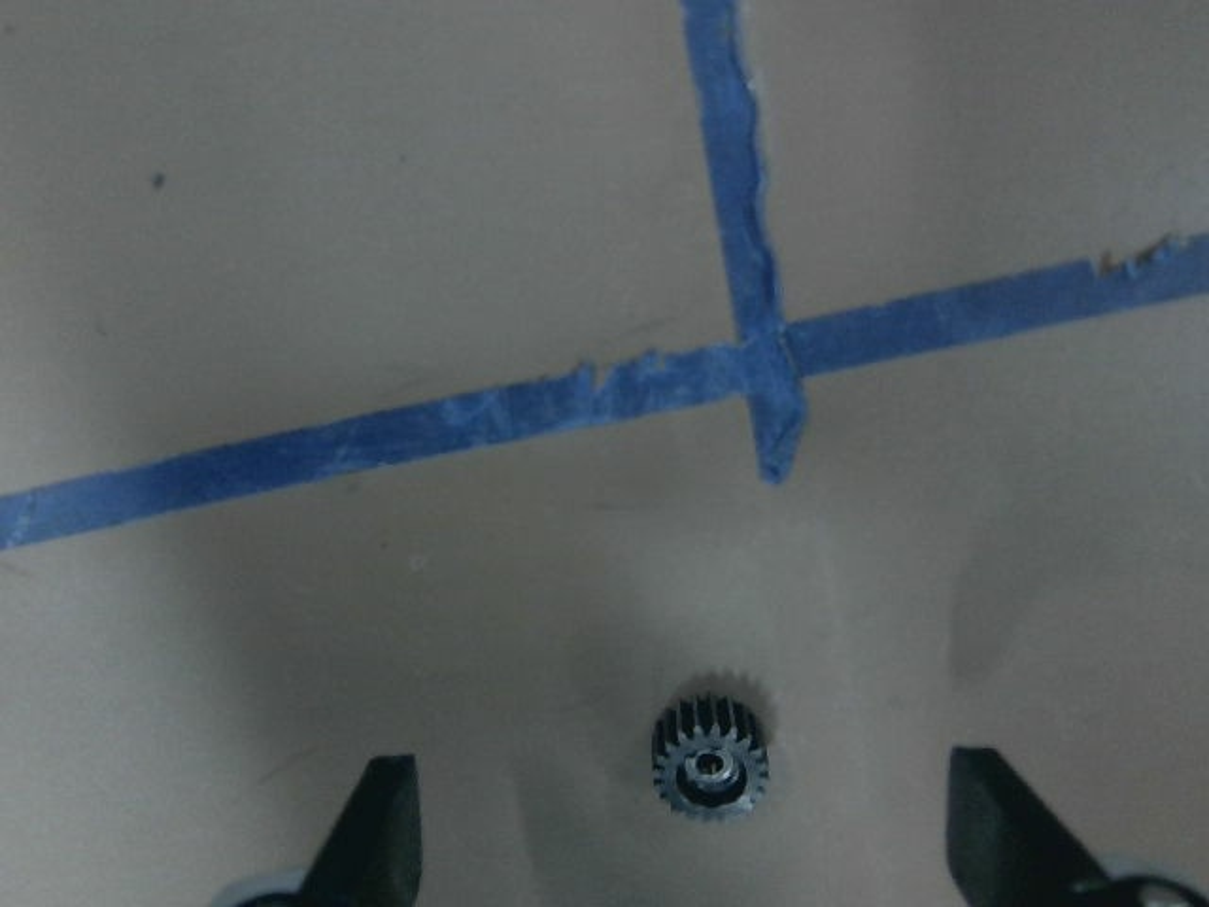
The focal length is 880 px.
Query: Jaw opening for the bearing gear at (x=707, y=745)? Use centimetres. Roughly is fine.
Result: 2 cm
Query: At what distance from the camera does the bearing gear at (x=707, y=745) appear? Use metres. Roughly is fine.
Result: 0.16 m
